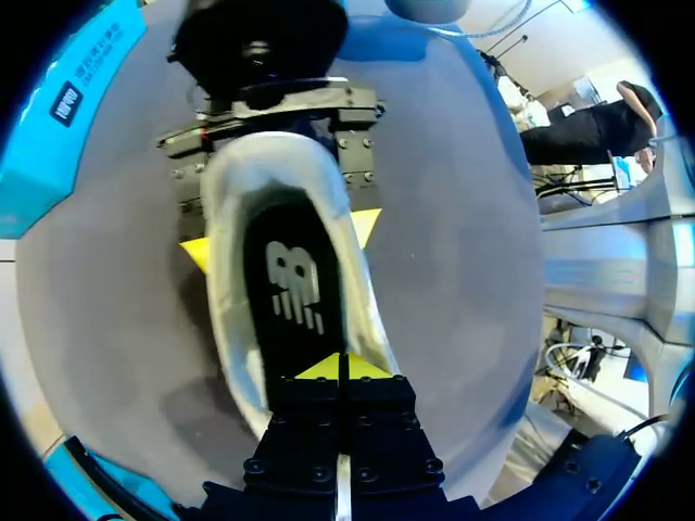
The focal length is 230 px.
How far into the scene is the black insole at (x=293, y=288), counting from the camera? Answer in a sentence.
From the lens, the black insole at (x=293, y=288) is about 5.2 in away.

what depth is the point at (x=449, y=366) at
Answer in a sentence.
From the viewpoint of this photo, the point at (x=449, y=366) is 8.3 in away.

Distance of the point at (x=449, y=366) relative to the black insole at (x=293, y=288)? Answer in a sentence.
The distance of the black insole at (x=293, y=288) from the point at (x=449, y=366) is about 7.4 in.

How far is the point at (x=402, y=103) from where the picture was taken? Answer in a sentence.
The camera's distance to the point at (x=402, y=103) comes out to 7.8 in.

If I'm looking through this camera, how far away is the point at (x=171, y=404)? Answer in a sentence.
From where the picture was taken, the point at (x=171, y=404) is about 5.7 in away.

